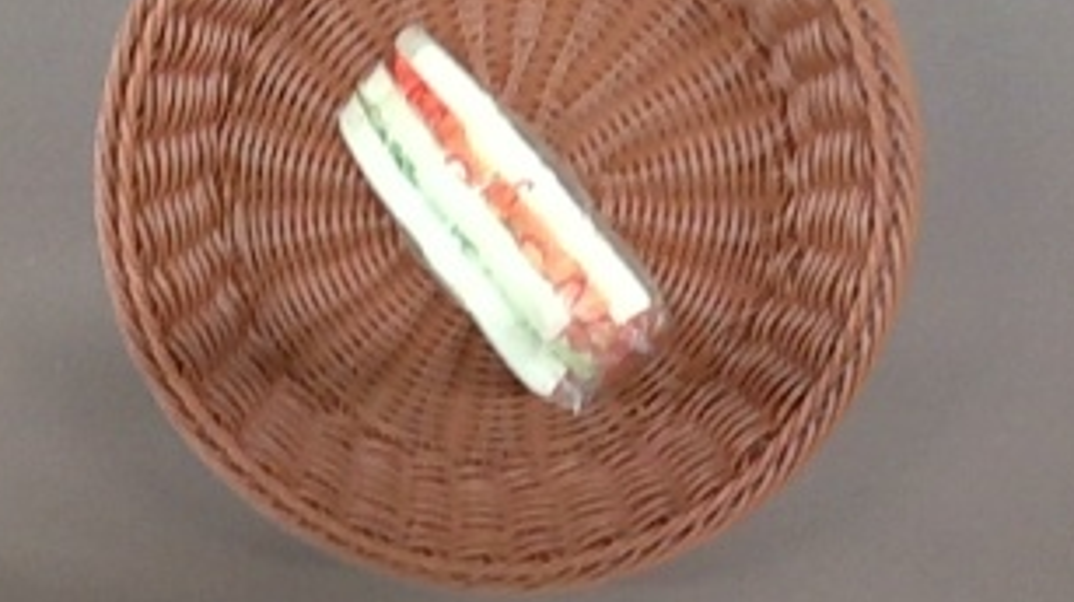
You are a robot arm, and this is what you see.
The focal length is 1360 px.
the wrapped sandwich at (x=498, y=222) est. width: 2.1 inches.
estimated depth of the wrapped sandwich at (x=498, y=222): 17.6 inches.
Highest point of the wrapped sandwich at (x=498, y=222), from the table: 5.0 inches.
